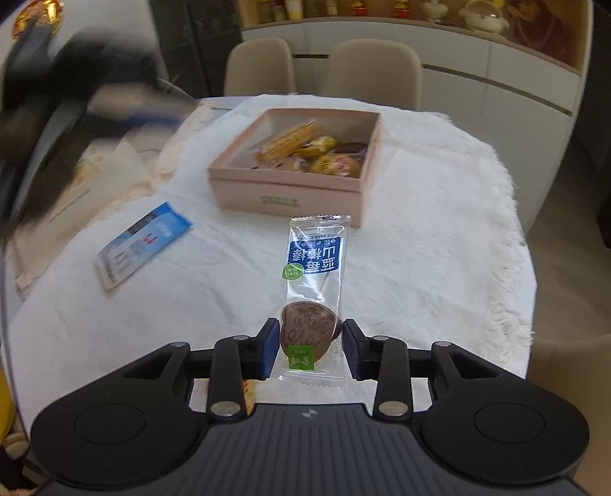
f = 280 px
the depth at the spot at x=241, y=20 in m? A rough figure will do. Roughly 1.09 metres from the viewpoint.
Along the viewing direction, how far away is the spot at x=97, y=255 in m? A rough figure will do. Somewhere near 0.37 metres.
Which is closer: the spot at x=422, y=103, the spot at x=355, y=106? The spot at x=355, y=106.
